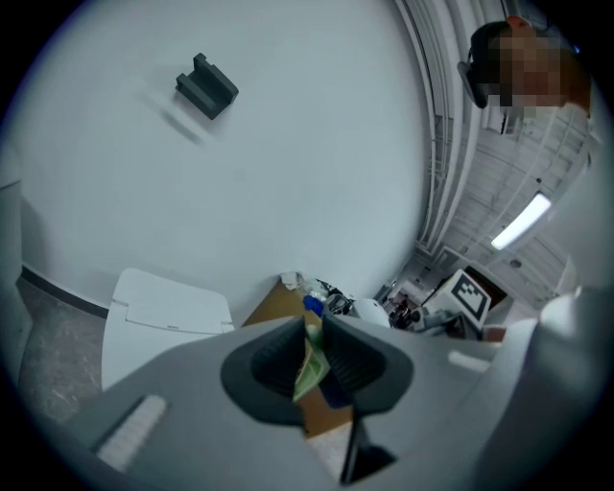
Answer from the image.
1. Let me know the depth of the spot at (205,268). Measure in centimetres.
56.2 cm
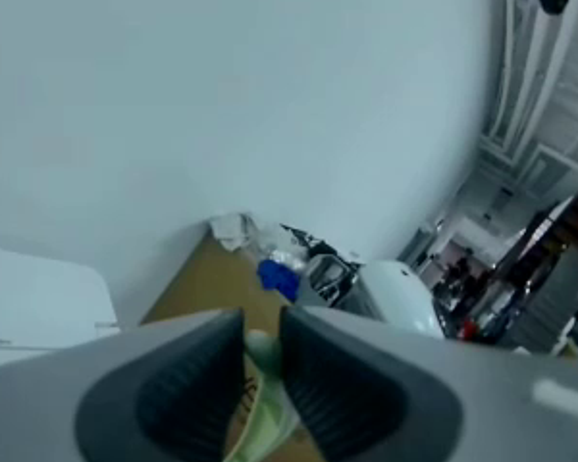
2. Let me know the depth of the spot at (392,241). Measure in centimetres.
276.2 cm
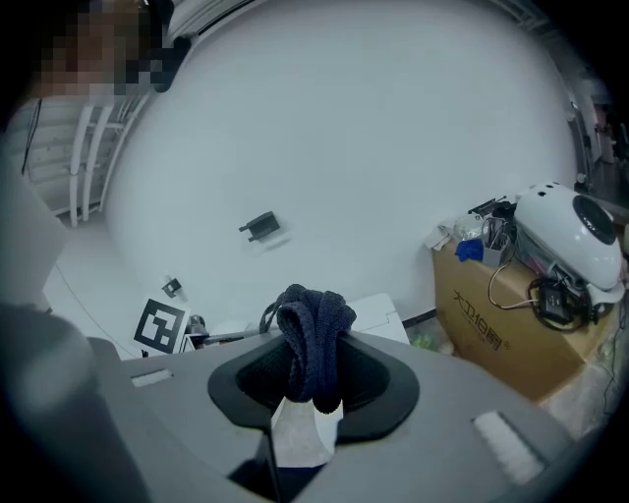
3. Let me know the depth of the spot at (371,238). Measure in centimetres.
74.4 cm
